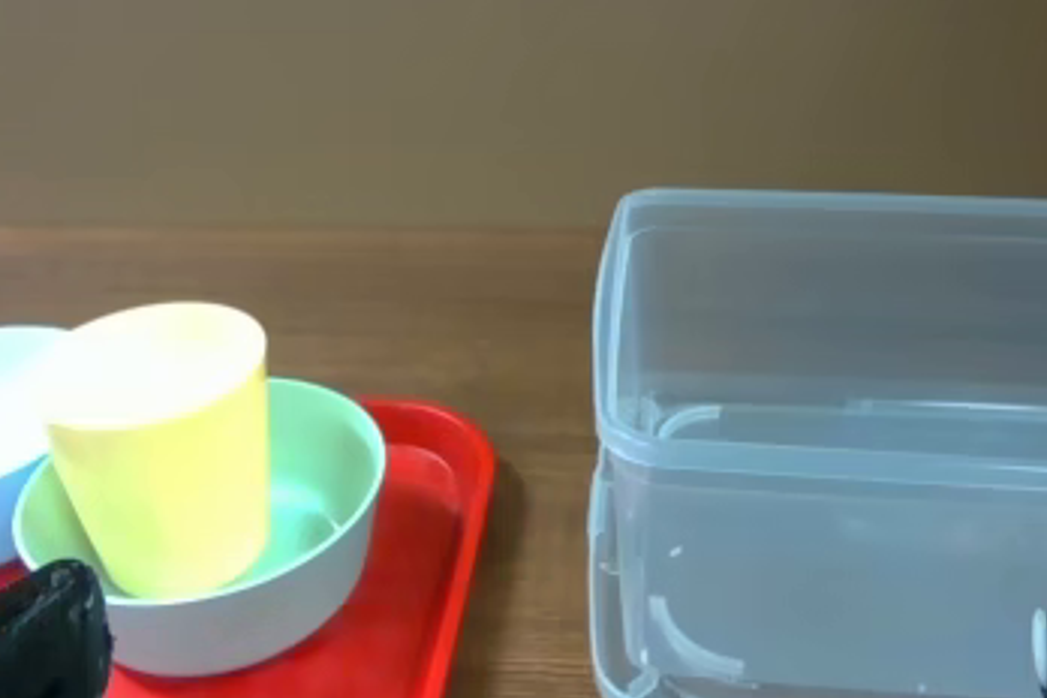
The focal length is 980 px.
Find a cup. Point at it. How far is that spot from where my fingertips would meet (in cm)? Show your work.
Where the fingertips would meet: at (572, 610), depth ≈ 9.5 cm
Cup: at (145, 380), depth ≈ 30.9 cm
Forward = object depth - fingertip depth = 30.9 - 9.5 = 21.4 cm
Right of the fingertips ≈ -13.6 cm
Down from the fingertips ≈ 0.6 cm
Distance = √(forward² + right² + down²) = √(21.4² + (-13.6)² + 0.6²) = 25.4 cm
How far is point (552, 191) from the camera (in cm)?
62.2
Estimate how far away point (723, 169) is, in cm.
61.1
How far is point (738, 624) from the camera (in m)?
0.319
